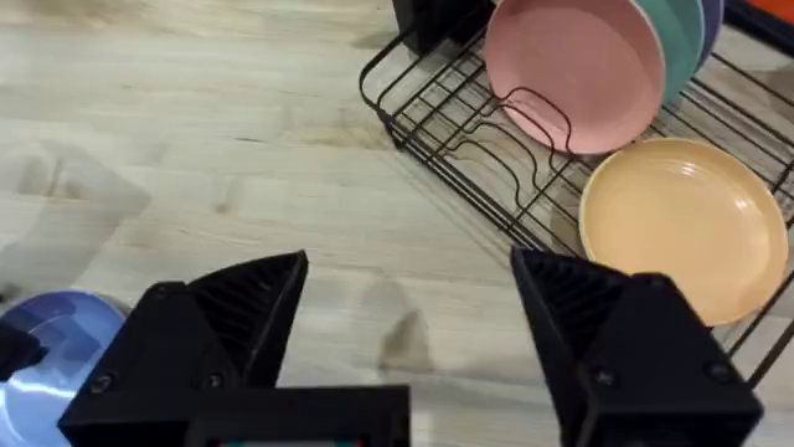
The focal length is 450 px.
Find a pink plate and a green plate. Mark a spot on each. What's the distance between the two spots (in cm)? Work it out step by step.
Pink plate: at (572, 49), depth: about 41.6 cm
Green plate: at (687, 22), depth: about 36.8 cm
Gap in the image plane: about 7.6 cm
Depth gap = 41.6 - 36.8 = 4.8 cm
Total distance = sqrt(gap in the image plane^2 + depth gap^2) = sqrt(7.6^2 + 4.8^2) = 9.0 cm
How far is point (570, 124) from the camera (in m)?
0.45
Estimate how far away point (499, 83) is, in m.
0.48
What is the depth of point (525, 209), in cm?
45.3
